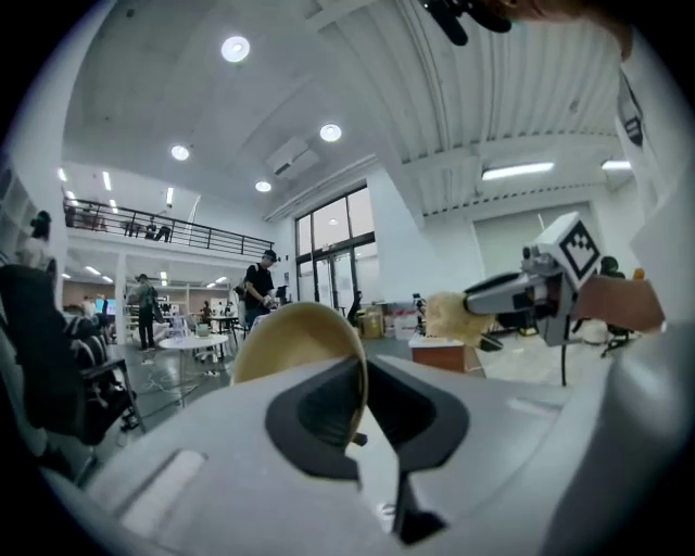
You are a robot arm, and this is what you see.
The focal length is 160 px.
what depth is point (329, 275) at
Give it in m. 5.536m
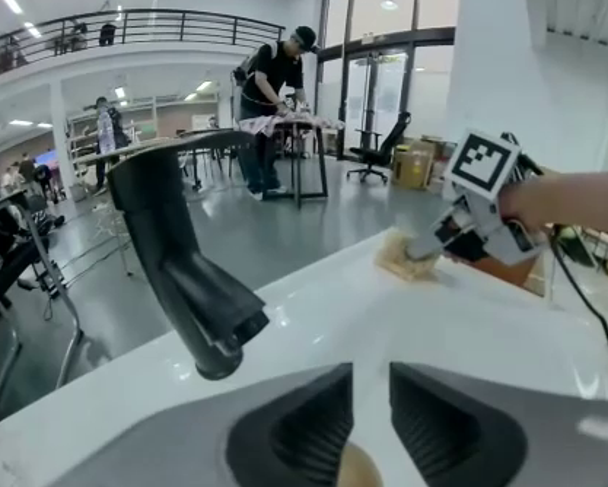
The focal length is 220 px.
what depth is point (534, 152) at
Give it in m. 1.860m
